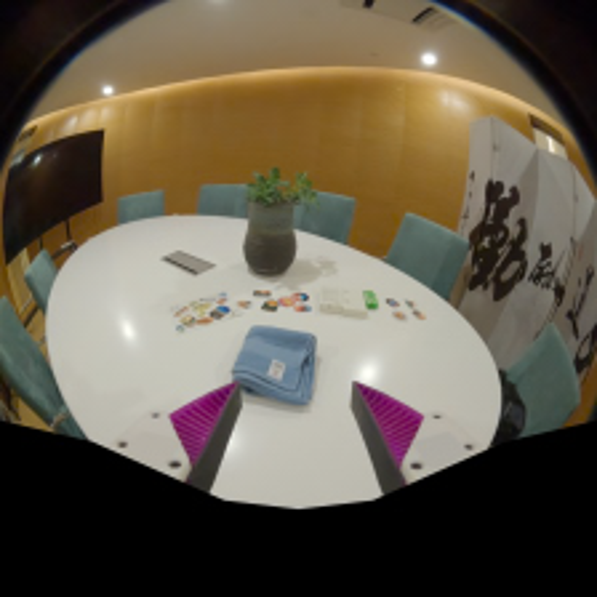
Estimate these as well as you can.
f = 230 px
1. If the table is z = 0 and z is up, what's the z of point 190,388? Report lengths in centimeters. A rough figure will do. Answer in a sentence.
Measured up from the table, point 190,388 is at 0 cm.
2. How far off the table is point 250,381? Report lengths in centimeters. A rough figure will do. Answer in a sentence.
Relative to the table, the height of point 250,381 is 4 cm.
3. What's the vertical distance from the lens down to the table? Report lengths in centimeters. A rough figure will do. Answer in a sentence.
The camera is 42 cm above the table.
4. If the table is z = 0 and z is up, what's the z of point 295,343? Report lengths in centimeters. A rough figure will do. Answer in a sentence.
Relative to the table, the height of point 295,343 is 5 cm.
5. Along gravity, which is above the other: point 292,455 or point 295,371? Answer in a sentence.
Of point 292,455 and point 295,371, point 295,371 is higher.
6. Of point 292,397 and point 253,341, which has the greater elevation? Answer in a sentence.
Of point 292,397 and point 253,341, point 253,341 is higher.
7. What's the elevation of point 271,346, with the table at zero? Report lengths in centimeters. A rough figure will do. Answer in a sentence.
Point 271,346 is 4 cm above the table.
